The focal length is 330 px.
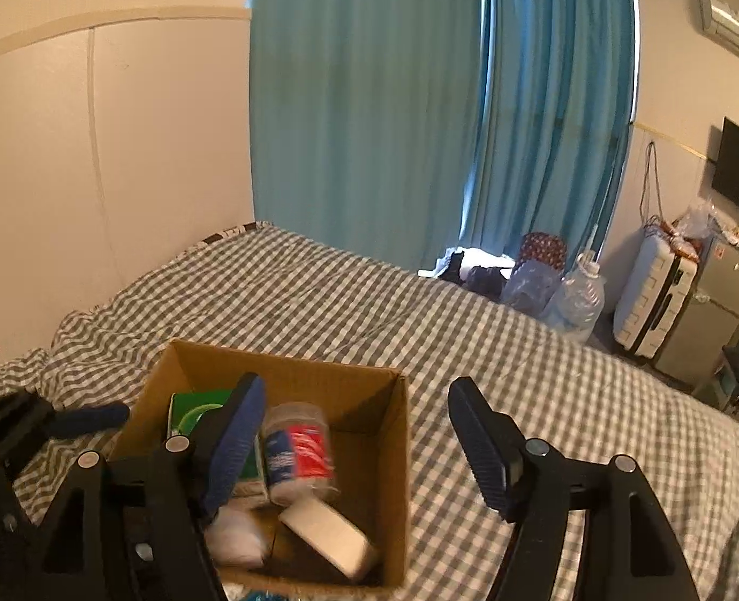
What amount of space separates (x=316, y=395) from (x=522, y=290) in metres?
1.545

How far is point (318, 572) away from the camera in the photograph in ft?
0.624

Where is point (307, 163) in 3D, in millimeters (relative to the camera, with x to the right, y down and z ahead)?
(-165, -367, 823)

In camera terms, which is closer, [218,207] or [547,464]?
[547,464]

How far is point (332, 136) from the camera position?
0.851 meters

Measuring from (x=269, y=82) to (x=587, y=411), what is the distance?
842 millimetres

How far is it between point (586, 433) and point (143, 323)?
60.2 cm

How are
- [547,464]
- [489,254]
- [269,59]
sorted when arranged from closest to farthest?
[547,464] < [269,59] < [489,254]

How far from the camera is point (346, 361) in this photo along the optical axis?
396 millimetres

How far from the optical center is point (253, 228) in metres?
0.630

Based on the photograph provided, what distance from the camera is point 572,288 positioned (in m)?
1.227

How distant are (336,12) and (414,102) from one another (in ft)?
1.765

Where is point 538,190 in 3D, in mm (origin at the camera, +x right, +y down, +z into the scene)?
(1037, -663, 1749)

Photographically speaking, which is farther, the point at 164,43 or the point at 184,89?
the point at 184,89

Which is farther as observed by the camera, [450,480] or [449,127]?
[449,127]

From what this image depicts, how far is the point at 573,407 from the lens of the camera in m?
0.320

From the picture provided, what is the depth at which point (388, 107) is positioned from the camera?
3.266 feet

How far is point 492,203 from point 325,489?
2.037 metres

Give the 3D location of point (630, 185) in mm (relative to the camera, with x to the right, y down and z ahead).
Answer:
(1460, -627, 1327)

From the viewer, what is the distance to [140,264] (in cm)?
47.7

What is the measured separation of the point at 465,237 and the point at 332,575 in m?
2.143

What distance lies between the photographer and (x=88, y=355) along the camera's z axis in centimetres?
34.1

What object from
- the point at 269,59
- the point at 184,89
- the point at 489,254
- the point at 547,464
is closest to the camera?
the point at 547,464
